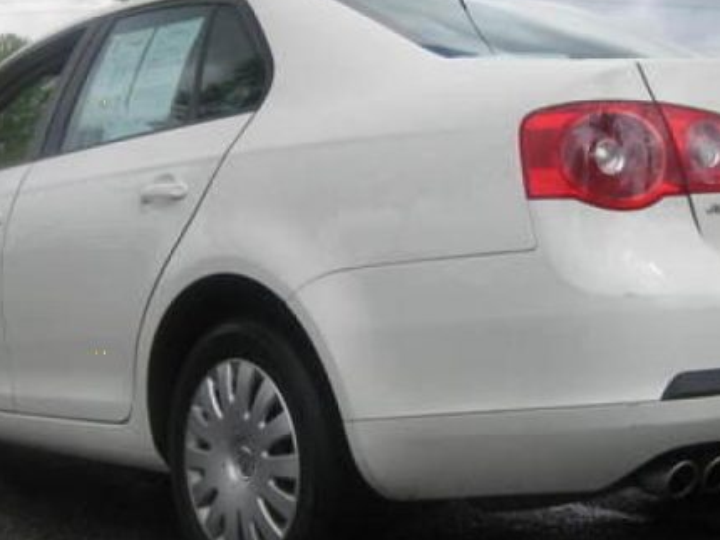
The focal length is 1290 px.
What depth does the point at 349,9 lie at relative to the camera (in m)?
3.16

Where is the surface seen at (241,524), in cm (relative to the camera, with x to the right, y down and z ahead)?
(-27, 58, 298)

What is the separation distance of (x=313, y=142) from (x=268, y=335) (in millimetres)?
446

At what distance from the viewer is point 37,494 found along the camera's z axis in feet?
14.5

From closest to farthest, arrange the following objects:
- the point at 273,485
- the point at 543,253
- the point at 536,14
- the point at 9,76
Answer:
the point at 543,253 → the point at 273,485 → the point at 536,14 → the point at 9,76

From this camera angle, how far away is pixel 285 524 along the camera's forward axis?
287 centimetres

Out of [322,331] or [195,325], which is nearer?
[322,331]

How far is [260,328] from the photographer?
2.96 m

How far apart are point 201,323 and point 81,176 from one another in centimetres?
70

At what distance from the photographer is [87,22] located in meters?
4.06

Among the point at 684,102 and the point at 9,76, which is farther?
the point at 9,76

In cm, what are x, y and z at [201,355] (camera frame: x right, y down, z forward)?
(-38, 21, 312)

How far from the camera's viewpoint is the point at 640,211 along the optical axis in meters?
2.49

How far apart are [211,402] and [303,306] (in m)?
0.45

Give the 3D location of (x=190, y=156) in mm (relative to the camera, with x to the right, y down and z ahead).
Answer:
(-422, -283, 3234)

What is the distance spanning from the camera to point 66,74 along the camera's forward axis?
4020 millimetres

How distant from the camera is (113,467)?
5.00 m

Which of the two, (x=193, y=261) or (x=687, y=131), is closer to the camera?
(x=687, y=131)

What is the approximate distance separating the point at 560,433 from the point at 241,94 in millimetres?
1280

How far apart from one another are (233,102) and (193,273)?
46 centimetres

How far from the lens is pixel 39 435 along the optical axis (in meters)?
3.80

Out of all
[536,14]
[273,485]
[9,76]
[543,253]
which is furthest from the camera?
[9,76]

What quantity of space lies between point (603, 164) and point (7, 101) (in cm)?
256
